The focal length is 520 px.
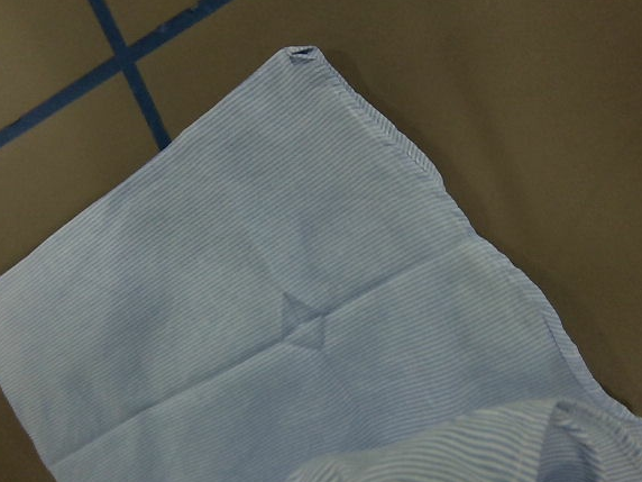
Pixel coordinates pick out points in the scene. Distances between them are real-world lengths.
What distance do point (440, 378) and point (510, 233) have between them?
88 millimetres

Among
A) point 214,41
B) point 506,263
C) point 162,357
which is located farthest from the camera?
point 162,357

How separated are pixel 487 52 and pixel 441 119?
3.9cm

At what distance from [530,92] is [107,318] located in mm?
291

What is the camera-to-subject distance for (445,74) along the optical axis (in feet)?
0.895

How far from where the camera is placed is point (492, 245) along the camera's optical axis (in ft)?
0.897

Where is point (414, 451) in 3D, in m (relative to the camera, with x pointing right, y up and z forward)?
(0.028, -0.064, 0.158)

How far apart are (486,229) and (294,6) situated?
0.527ft

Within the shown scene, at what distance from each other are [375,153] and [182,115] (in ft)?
0.396

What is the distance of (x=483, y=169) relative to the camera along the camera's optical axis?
27.5cm

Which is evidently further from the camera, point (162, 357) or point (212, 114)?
point (162, 357)

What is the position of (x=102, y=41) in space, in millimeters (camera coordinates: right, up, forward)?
(-133, 122, 314)

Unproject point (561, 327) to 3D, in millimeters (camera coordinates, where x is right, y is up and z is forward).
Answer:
(124, -44, 269)

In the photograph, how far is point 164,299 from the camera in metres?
0.334

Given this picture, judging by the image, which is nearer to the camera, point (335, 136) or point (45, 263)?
point (335, 136)

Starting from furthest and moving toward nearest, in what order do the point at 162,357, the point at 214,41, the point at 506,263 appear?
the point at 162,357
the point at 214,41
the point at 506,263

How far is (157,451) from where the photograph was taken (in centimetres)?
35.8

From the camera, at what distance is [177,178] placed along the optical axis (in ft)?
1.034

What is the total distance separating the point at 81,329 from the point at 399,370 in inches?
8.51

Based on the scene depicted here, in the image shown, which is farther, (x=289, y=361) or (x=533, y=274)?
(x=289, y=361)

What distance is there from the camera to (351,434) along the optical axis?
0.309m

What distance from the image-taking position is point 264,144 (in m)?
0.297

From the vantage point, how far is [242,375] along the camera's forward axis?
0.324 metres
